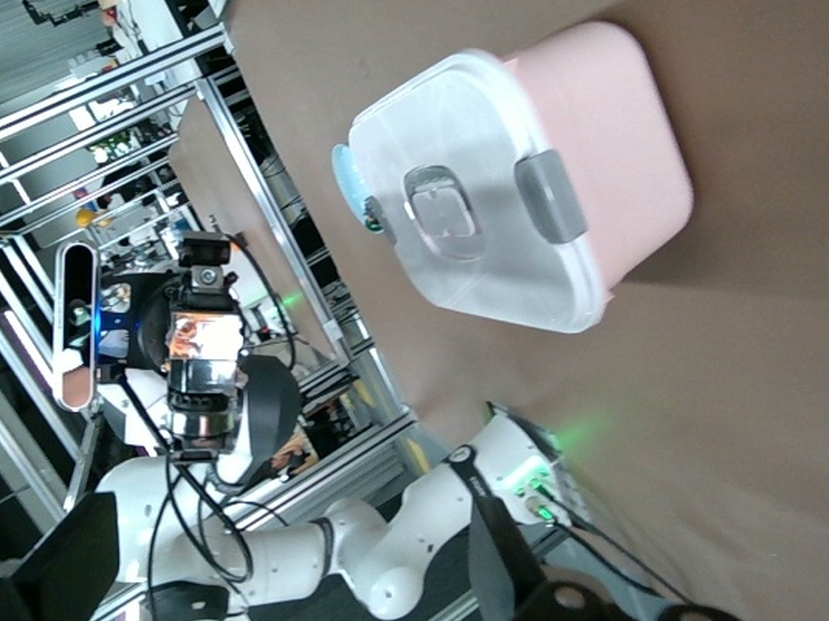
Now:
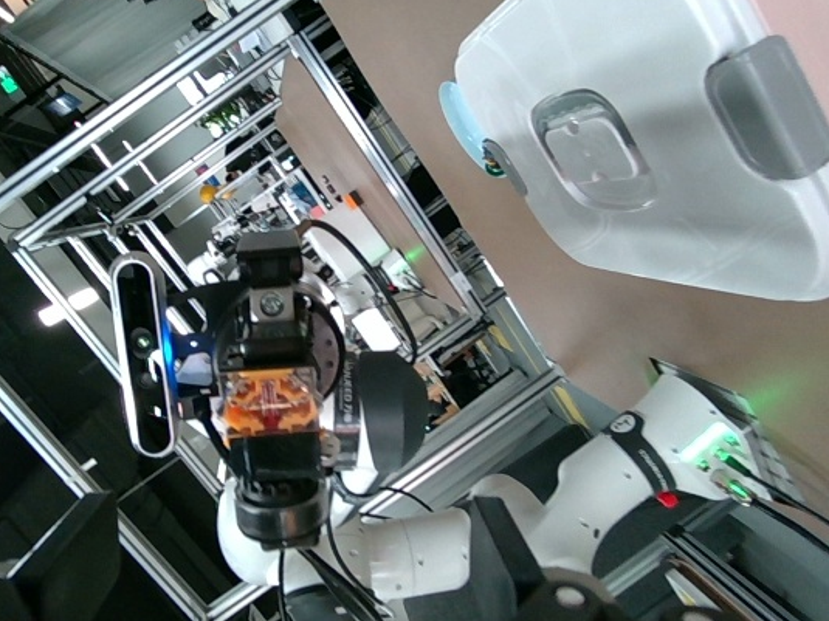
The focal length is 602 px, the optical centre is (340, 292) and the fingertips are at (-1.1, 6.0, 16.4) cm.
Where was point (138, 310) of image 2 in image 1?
[78, 285]
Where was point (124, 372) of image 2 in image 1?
[58, 335]
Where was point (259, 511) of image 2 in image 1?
[187, 416]
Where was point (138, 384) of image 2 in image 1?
[70, 347]
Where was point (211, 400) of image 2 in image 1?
[126, 369]
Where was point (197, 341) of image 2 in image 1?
[121, 319]
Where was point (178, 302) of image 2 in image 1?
[110, 283]
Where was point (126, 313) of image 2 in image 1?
[67, 285]
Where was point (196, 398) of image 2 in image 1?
[113, 366]
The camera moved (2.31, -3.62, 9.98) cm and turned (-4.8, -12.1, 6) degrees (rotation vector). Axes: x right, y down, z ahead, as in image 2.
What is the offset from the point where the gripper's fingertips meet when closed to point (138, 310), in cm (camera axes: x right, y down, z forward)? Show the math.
Match in image 1: (78, 285)
Lens distortion: small
Without the rotation = (78, 285) rotated by (4.8, 12.1, -6) degrees = (216, 256)
Disparity in x = 216 - 138 = 78 px
Pixels from centre = 216 - 340 = -124 px
Depth = (focal length * move right - pixels from centre * move ahead) / disparity = (602 * 2.31 - (-124) * 9.98) / 78 = (1390.62 - (-1237.52)) / 78 = 2628.14 / 78 = 33.7 cm
Right of the camera = (x - centre x) * depth / focal length = (138 - 340) * 33.7 / 602 = -11.3 cm
Down from the camera = (y - centre y) * depth / focal length = (310 - 292) * 33.7 / 602 = 1.0 cm
Offset = (right, down, depth) - fingertips = (-11.3, 1.0, 33.7) - (-1.1, 6.0, 16.4) = (-10.2, -5.0, 17.3) cm
Between the fingers? no
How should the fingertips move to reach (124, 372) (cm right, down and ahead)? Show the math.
Match in image 1: (58, 335)
Lens distortion: small
Without the rotation = (58, 335) rotated by (4.8, 12.1, -6) degrees = (205, 304)
Disparity in x = 205 - 124 = 81 px
Pixels from centre = 205 - 340 = -135 px
Depth = (focal length * move right - pixels from centre * move ahead) / disparity = (602 * 2.31 - (-135) * 9.98) / 81 = (1390.62 - (-1347.3)) / 81 = 2737.92 / 81 = 33.8 cm
Right of the camera = (x - centre x) * depth / focal length = (124 - 340) * 33.8 / 602 = -12.1 cm
Down from the camera = (y - centre y) * depth / focal length = (372 - 292) * 33.8 / 602 = 4.5 cm
Offset = (right, down, depth) - fingertips = (-12.1, 4.5, 33.8) - (-1.1, 6.0, 16.4) = (-11.0, -1.5, 17.4) cm
Between the fingers? no
